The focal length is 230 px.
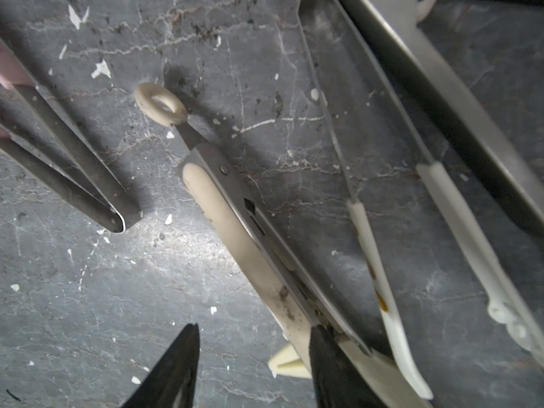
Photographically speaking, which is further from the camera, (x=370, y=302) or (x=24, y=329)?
(x=24, y=329)

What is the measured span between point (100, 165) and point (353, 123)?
134mm

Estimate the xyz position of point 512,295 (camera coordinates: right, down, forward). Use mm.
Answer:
(97, 35, 99)

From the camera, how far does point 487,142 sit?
0.286 feet

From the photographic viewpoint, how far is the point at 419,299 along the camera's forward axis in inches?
5.03

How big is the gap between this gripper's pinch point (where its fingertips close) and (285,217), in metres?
0.05

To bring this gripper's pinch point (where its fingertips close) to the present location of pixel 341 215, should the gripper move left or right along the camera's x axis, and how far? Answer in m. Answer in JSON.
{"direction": "right", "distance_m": 0.041}

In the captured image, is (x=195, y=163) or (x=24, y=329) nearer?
(x=195, y=163)

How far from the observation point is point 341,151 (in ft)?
0.36

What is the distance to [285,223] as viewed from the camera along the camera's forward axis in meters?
0.12

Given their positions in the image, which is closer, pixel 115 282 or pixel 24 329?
pixel 115 282

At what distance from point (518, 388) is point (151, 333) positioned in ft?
0.73

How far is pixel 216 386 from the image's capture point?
16.3 centimetres

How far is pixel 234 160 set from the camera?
118mm

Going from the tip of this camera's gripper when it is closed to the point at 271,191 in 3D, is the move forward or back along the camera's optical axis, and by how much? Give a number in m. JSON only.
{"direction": "forward", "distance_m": 0.025}

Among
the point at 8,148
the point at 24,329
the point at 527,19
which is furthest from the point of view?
the point at 24,329

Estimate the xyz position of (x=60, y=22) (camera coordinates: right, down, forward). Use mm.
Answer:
(-106, -84, 107)

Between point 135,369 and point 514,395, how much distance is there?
0.24 metres

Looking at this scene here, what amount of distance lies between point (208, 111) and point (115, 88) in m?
0.05

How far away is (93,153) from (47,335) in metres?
0.15

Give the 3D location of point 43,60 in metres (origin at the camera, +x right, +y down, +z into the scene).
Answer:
(-0.121, -0.071, 0.113)

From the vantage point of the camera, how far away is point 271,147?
114 millimetres

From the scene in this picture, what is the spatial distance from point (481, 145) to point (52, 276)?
24.8cm

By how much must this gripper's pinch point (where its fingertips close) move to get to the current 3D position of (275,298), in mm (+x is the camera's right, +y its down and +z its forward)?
(7, -12, 7)

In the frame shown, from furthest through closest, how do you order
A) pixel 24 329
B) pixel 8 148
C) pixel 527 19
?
pixel 24 329 > pixel 8 148 > pixel 527 19

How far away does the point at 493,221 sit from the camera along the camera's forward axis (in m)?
0.11

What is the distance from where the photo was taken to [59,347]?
17.0 centimetres
